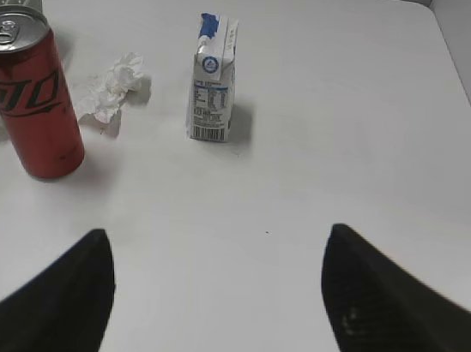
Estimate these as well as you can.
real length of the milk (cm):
12
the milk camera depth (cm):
36
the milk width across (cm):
4
